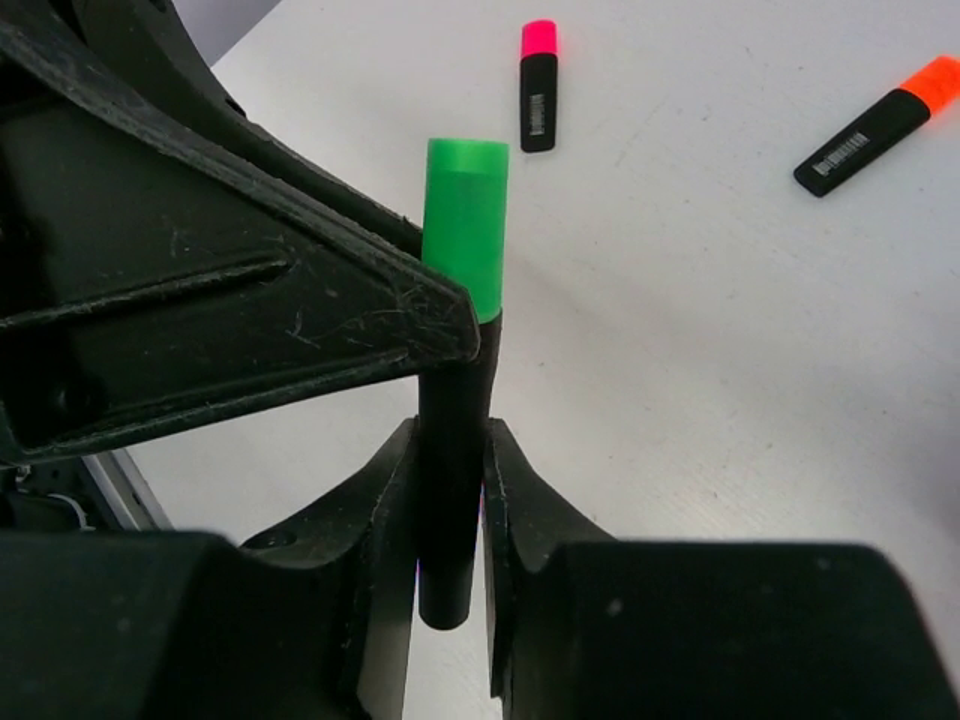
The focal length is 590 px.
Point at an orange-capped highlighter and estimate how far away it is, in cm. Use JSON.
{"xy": [908, 105], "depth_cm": 33.2}
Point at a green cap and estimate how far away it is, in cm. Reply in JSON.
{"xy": [465, 210], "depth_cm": 10.7}
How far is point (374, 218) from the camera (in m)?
0.129
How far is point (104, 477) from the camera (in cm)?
41.1
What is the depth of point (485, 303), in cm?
11.3
